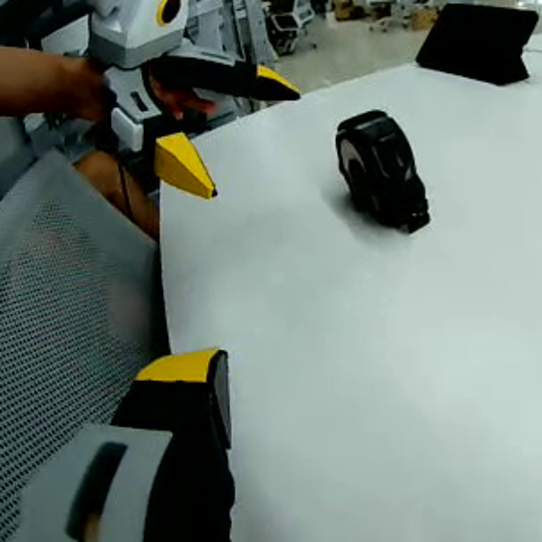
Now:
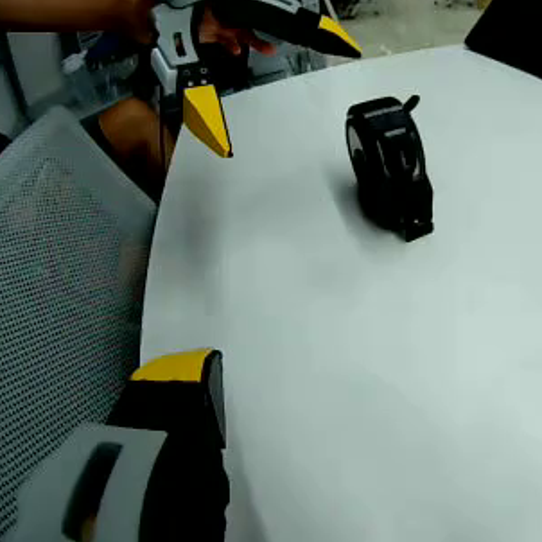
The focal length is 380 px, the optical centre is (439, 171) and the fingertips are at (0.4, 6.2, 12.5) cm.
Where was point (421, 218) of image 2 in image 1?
[418, 211]
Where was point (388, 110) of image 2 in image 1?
[378, 120]
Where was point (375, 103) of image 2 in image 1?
[365, 116]
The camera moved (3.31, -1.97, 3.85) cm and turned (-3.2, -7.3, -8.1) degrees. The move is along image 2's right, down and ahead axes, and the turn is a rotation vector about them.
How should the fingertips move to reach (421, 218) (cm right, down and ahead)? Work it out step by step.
Match in image 1: (418, 211)
Lens distortion: small
With the camera's turn undone = (418, 211) rotated by (3.2, 7.3, 8.1) degrees = (462, 190)
Disparity in x = 462 − 421 = 41 px
Pixels from centre = 462 − 439 = 23 px
Depth = (focal length × move right − pixels from centre × move ahead) / disparity = (380 × 3.31 − 23 × 3.85) / 41 = (1257.8 − 88.55) / 41 = 1169.25 / 41 = 28.5 cm
Right of the camera = (x − centre x) × depth / focal length = (421 − 439) × 28.5 / 380 = -1.4 cm
Down from the camera = (y − centre y) × depth / focal length = (218 − 171) × 28.5 / 380 = 3.5 cm
From the fingertips = (right, down, depth) − fingertips = (-1.4, 3.5, 28.5) − (0.4, 6.2, 12.5) = (-1.8, -2.7, 16.0) cm
Between the fingers? no
